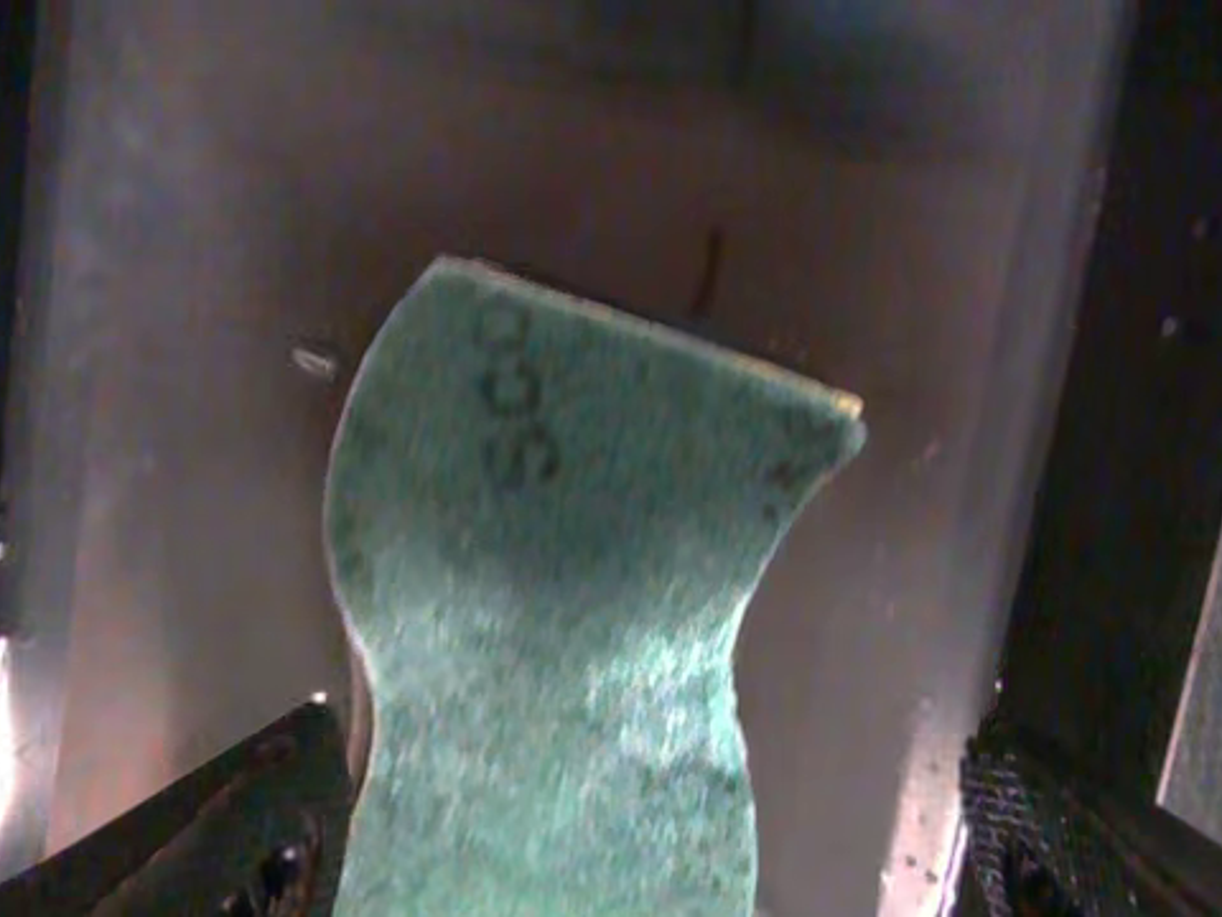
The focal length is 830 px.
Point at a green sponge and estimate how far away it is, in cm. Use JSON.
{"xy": [581, 462], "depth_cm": 11.2}
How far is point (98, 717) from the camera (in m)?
0.134
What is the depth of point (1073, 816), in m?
0.072
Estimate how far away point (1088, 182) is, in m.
0.149
